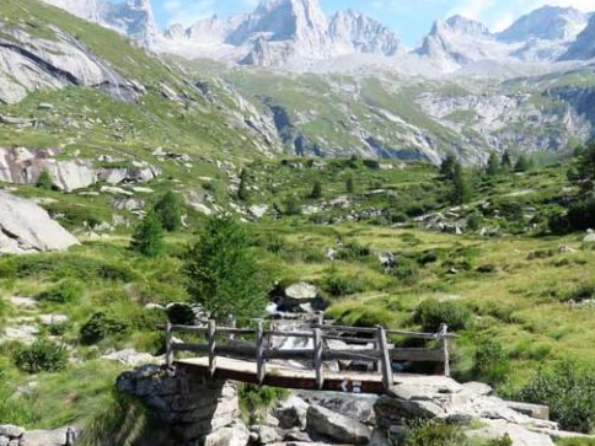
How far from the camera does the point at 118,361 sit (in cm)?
2498

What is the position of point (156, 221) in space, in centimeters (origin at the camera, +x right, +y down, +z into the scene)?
(-1440, -14, 5794)

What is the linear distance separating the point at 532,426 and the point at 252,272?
75.9 ft

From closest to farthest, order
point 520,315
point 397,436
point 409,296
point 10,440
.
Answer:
point 397,436 < point 10,440 < point 520,315 < point 409,296

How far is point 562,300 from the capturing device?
36.8 meters

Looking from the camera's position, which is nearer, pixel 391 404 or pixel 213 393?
pixel 391 404

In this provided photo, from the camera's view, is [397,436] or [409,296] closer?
[397,436]

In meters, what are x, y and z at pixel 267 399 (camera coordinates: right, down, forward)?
(-1.41, 8.54, 26.97)

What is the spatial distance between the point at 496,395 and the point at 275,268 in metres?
36.4

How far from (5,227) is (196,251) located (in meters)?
21.1

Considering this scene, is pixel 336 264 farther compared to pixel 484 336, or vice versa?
pixel 336 264

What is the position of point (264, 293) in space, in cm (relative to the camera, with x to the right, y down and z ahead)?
(-213, 469, 3731)

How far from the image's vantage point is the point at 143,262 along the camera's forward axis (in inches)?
1955

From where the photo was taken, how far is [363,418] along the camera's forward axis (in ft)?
83.5

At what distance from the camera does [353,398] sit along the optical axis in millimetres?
27469

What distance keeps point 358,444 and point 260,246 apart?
176ft

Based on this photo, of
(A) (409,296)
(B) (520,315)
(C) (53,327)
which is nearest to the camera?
(C) (53,327)

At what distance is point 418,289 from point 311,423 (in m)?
27.2

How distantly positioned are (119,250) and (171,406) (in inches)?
1411

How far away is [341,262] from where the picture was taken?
6977 centimetres

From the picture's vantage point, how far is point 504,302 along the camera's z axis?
38.4 meters

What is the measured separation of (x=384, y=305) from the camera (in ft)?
144

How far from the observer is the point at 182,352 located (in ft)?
90.9
